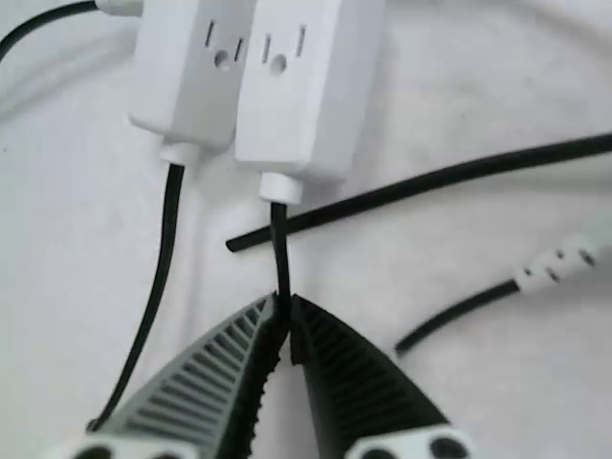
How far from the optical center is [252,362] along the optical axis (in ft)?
0.335

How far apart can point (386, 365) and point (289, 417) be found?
4.8cm

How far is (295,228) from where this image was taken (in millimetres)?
121

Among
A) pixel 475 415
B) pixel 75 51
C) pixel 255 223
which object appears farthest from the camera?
pixel 75 51

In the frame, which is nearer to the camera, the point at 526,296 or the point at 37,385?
the point at 526,296

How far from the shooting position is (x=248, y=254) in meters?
0.136

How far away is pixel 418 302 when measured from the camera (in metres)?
0.110

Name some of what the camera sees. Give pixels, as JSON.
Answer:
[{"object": "cut black wire", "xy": [459, 176]}, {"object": "thin black cord", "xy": [278, 259]}]

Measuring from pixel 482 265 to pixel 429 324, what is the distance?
0.019 metres

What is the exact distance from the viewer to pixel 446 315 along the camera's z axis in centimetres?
10.7

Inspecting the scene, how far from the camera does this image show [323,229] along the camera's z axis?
119 mm

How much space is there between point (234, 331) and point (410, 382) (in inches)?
1.76

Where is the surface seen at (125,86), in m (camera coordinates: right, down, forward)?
(-0.060, -0.048, 0.154)

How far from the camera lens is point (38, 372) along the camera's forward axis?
178mm

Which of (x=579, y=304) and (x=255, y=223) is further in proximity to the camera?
(x=255, y=223)

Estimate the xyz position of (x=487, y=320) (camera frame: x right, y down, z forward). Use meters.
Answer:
(0.045, 0.023, 0.104)

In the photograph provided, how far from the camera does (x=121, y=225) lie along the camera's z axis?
15.7 centimetres

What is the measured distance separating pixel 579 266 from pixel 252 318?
7.9 centimetres
